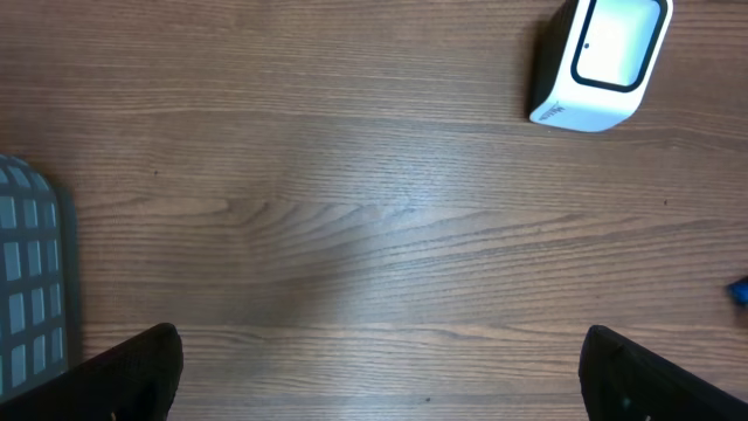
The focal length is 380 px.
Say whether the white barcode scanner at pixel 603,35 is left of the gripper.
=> No.
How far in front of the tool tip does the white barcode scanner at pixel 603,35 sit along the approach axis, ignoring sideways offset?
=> 303 mm.
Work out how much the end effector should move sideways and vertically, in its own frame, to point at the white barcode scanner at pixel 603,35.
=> Right: 205 mm; up: 66 mm.
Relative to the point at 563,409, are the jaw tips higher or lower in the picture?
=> Higher.
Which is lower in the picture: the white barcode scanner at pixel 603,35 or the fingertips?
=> The fingertips.
